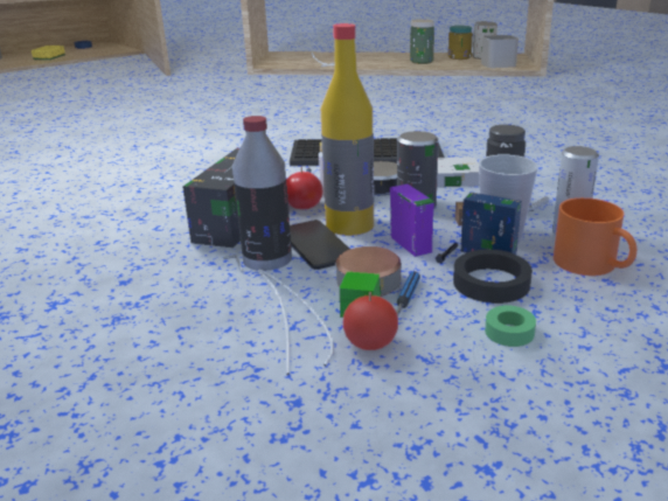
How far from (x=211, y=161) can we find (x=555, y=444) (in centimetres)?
91.9

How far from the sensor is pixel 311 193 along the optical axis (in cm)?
106.2

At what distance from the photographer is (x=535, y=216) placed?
1.041m

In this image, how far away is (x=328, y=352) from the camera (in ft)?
2.431

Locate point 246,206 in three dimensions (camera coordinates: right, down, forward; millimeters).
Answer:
(-112, -58, 876)

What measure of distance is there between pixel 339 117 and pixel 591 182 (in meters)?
0.372

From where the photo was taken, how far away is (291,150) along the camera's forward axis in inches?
54.03

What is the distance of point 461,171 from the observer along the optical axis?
45.62 inches

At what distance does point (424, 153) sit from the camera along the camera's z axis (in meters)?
1.015

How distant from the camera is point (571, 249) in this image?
86.1 centimetres

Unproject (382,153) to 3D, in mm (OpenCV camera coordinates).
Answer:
(95, -191, 1296)

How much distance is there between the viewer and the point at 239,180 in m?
0.865

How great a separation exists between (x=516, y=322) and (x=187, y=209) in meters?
0.494

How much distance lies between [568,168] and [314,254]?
381 mm

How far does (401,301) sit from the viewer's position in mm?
805

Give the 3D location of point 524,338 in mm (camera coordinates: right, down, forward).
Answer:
(215, 99, 728)

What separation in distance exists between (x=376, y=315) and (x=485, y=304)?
0.177 metres
